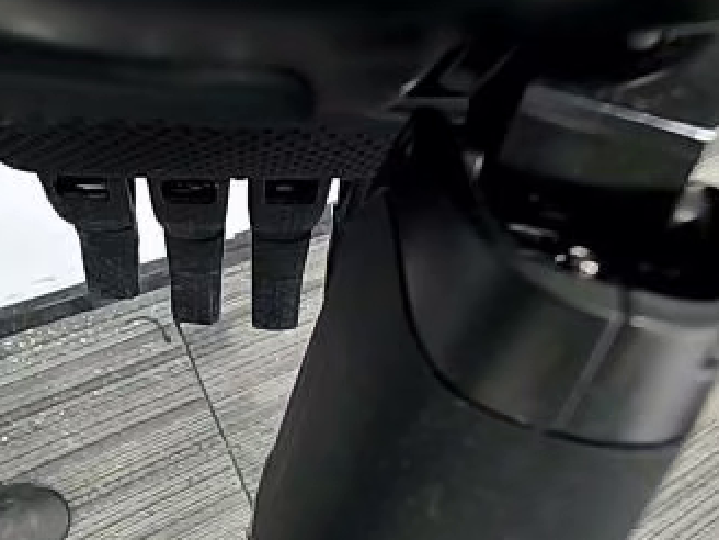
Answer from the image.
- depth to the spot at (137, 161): 0.093 metres
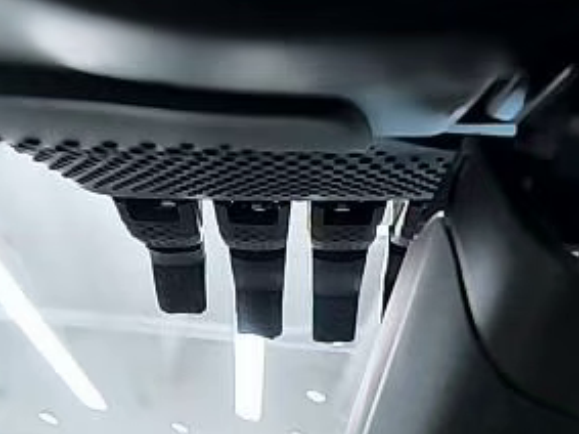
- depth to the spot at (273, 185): 0.091 metres
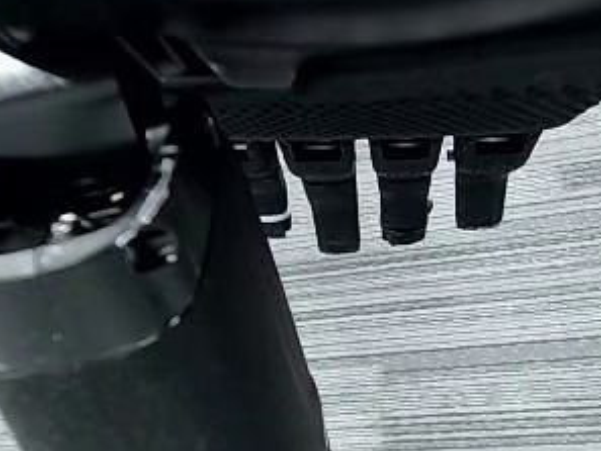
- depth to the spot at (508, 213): 0.667 metres
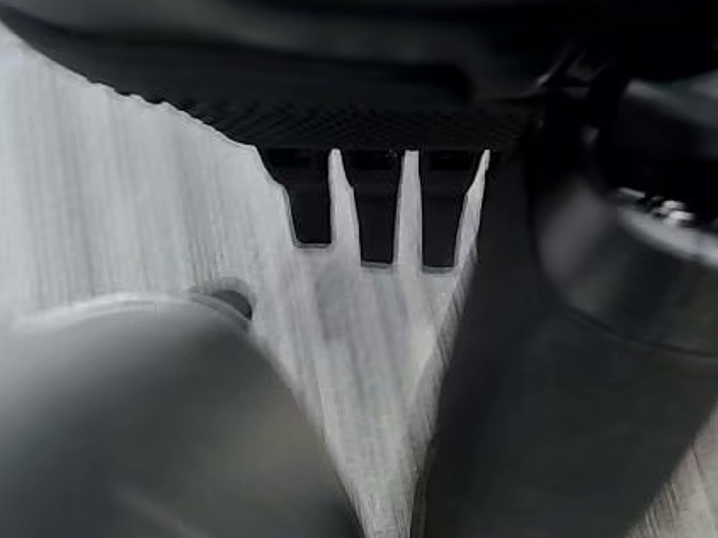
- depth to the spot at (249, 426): 0.173 metres
